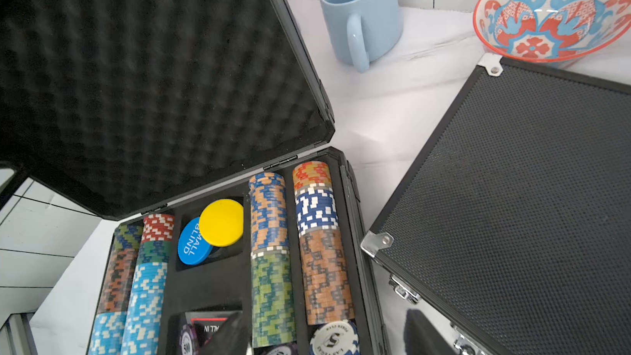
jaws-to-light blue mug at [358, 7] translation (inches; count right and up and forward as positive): (1.4, 4.6, 11.5)
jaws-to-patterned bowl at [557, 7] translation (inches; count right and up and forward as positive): (9.3, 4.5, 9.9)
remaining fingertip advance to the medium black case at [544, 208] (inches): 3.7
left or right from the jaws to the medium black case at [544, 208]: right
